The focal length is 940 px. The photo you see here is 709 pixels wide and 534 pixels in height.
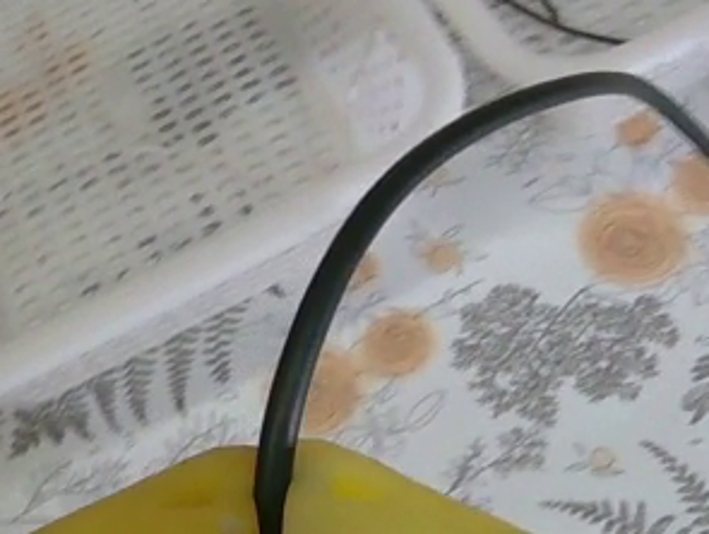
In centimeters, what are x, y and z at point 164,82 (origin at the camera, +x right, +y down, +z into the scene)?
(-10.0, -9.7, 48.1)

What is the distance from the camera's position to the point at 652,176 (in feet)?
1.346

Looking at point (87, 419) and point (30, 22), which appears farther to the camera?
point (30, 22)

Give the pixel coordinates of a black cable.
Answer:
(316,297)

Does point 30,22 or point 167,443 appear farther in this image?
point 30,22

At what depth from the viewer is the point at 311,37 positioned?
0.459 meters

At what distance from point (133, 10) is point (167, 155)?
10.4 centimetres

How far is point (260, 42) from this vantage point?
47.8 cm

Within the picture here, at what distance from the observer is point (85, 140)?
0.475 m

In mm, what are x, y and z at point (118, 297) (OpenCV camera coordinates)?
(-80, 10, 313)

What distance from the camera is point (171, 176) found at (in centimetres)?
45.4

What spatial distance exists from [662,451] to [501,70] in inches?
6.01

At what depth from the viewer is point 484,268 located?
409 mm

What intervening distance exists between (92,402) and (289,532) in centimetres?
36.3

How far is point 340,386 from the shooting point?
0.399 metres

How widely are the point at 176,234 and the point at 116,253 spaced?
3.1 centimetres

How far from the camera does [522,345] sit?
0.392 meters

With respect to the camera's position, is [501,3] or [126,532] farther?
[501,3]
